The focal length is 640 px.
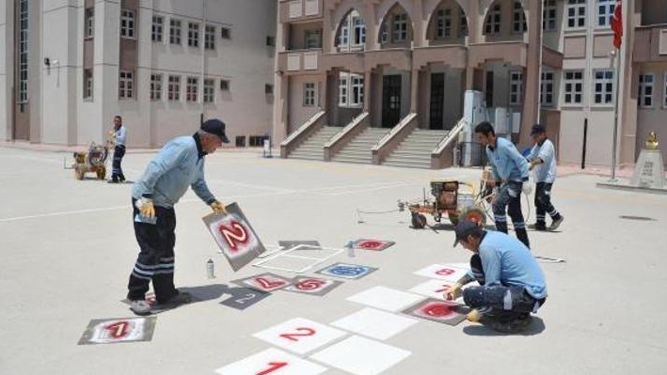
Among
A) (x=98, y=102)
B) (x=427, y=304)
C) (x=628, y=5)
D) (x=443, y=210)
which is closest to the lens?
(x=427, y=304)

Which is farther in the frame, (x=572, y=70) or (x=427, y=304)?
(x=572, y=70)

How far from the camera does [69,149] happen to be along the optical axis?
3785 cm

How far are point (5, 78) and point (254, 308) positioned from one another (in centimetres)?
4888

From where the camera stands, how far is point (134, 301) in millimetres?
6388

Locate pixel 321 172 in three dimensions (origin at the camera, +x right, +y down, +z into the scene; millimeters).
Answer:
(-490, -604, 25849)

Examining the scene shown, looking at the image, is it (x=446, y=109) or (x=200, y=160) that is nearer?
(x=200, y=160)

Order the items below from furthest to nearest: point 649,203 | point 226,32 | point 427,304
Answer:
point 226,32 > point 649,203 > point 427,304

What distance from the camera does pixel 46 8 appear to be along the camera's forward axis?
43.5 m

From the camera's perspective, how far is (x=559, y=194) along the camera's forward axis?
64.7ft

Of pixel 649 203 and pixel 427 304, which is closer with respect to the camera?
pixel 427 304

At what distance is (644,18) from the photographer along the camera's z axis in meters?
32.0

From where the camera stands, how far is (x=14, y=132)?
47.9 metres

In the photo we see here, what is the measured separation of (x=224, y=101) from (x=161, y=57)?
5875 mm

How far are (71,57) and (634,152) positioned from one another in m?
34.0

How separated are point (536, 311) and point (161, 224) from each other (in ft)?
12.6

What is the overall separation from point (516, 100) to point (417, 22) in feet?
22.6

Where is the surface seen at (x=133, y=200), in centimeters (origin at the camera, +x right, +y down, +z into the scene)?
(-204, 13, 656)

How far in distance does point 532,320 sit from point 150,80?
39538mm

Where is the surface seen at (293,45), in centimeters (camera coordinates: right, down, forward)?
(-277, -994, 4516)

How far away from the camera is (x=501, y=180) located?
31.8 ft

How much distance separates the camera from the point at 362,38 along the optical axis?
41137 millimetres

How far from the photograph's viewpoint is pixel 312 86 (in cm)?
4395
